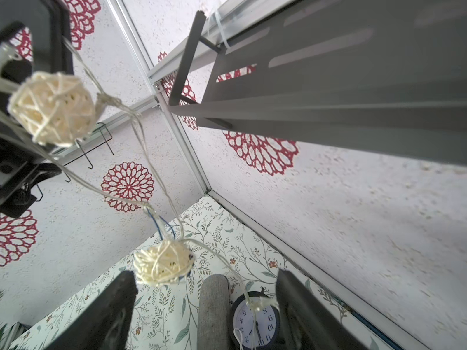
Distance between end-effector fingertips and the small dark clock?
29.5 cm

